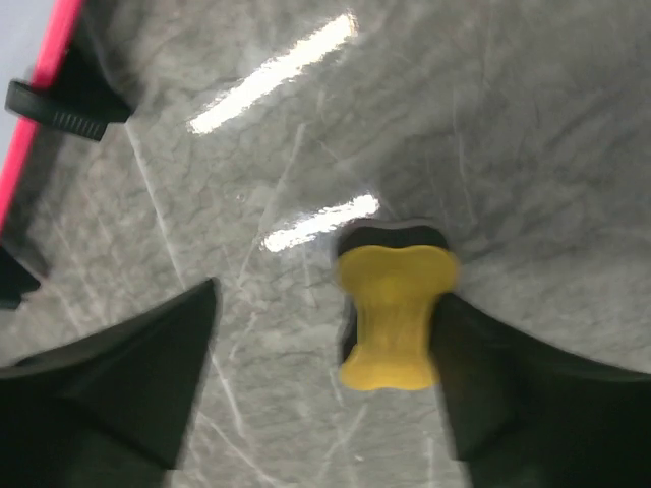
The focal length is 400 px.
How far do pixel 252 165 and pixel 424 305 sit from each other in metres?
0.090

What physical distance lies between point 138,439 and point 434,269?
0.325ft

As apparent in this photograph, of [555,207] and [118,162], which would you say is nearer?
[555,207]

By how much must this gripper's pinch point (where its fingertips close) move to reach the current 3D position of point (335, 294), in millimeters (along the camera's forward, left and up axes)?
(40, -6, -6)

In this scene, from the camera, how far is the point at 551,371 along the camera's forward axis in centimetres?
7.0

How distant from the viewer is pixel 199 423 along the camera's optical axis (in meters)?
0.285

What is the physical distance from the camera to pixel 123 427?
86mm

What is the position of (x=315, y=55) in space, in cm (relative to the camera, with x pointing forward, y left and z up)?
(13.9, 0.6, 6.5)

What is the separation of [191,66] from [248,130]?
0.032m

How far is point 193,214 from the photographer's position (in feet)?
0.623

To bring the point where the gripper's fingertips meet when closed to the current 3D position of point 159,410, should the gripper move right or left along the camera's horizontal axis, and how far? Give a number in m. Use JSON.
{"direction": "left", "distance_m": 0.040}

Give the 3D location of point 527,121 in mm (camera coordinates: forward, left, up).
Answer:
(129, -63, 39)

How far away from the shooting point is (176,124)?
0.168 meters

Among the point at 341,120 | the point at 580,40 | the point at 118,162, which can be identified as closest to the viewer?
the point at 580,40

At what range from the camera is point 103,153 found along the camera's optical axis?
7.39 inches

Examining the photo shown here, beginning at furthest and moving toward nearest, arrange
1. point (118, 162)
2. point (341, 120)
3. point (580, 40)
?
point (118, 162) > point (341, 120) > point (580, 40)

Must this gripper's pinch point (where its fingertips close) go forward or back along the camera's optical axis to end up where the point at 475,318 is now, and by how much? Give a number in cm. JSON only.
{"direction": "back", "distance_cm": 4.2}

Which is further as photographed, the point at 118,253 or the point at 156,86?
the point at 118,253

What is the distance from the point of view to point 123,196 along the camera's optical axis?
198mm

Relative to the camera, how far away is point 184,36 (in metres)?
0.149

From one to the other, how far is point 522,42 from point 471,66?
0.051ft

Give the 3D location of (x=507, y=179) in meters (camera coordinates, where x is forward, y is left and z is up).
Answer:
(0.140, -0.061, 0.022)

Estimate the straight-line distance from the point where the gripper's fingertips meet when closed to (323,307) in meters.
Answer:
0.048

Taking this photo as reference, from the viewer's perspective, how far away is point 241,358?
233 millimetres

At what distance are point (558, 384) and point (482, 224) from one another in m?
0.095

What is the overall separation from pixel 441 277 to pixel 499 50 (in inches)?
2.92
